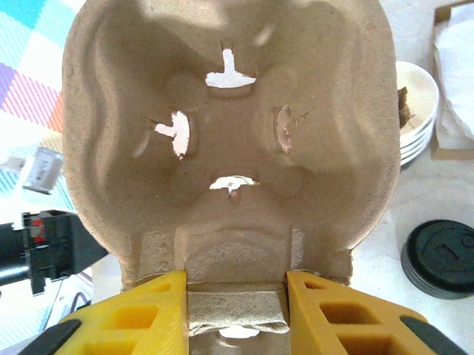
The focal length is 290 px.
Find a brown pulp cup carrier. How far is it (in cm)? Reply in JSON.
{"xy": [229, 126], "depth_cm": 13.0}
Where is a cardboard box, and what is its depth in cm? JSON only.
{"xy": [453, 81], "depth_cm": 39.6}
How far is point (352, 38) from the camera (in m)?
0.092
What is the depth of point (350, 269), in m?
0.091
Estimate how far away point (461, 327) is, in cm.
36.1
